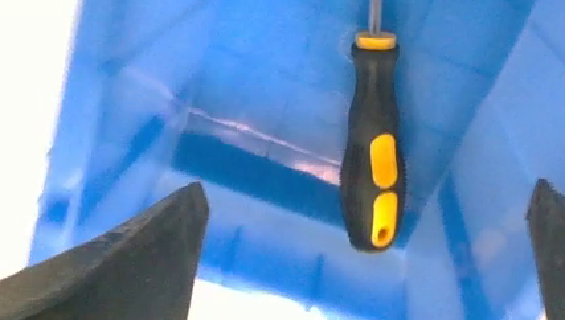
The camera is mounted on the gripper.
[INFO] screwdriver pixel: x=372, y=154
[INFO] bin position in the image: x=246, y=15
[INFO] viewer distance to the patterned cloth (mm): Not in view
